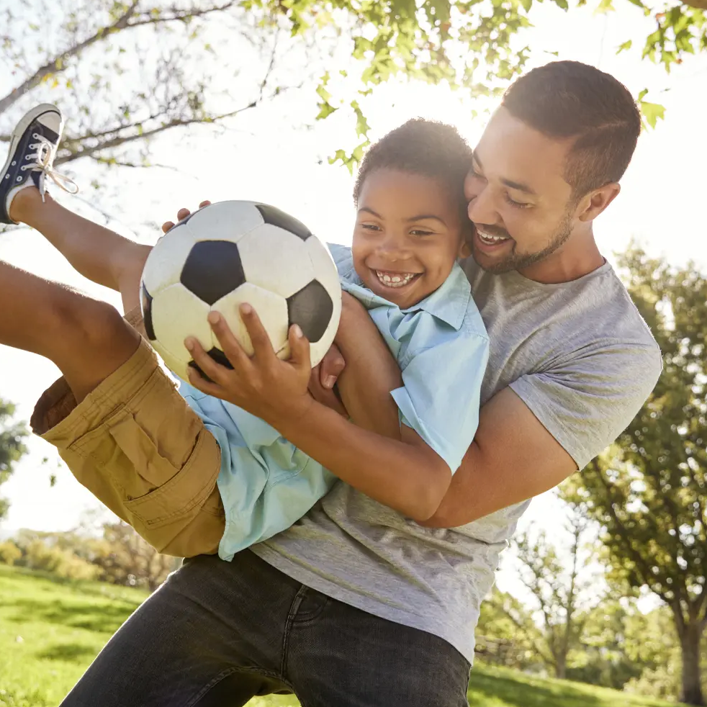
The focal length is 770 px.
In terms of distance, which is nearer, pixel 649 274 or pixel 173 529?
pixel 173 529

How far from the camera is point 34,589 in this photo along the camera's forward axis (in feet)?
52.7

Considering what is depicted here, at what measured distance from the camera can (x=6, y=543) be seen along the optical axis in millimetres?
32922

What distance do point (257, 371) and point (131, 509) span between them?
0.86 meters

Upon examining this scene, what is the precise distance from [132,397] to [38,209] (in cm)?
176

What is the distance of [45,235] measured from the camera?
11.9 feet

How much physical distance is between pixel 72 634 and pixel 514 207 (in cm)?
1054

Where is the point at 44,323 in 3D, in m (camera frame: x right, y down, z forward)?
(-0.90, -0.09, 2.24)

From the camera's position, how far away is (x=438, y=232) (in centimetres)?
308

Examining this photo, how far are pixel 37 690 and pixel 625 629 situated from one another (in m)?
39.0

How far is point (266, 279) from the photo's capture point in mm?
2233

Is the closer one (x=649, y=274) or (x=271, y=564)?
(x=271, y=564)

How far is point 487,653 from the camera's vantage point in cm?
2806

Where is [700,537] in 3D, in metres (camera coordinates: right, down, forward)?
(9.60, 5.09, 21.26)

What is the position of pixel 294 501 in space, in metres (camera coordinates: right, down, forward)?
(-0.21, 0.52, 2.72)

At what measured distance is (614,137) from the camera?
3.25 m

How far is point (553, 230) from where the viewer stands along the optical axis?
10.3 feet

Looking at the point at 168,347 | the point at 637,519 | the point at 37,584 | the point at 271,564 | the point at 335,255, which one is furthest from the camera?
the point at 637,519

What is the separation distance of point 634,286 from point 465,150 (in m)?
21.1

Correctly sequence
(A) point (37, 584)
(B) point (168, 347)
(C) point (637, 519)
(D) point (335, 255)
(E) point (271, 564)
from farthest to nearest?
(C) point (637, 519) > (A) point (37, 584) > (D) point (335, 255) > (E) point (271, 564) > (B) point (168, 347)

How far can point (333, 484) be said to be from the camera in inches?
112

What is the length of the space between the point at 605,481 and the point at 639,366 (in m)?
20.7

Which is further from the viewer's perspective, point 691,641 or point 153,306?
point 691,641
